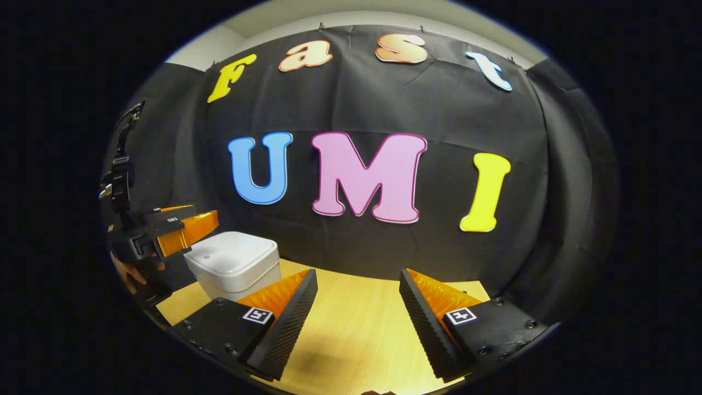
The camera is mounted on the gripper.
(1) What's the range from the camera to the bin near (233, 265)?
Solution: 26.5 centimeters
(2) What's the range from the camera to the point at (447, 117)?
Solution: 45.0 centimeters
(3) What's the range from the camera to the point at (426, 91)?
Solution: 44.7 centimeters
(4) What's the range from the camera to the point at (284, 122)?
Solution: 53.9 centimeters
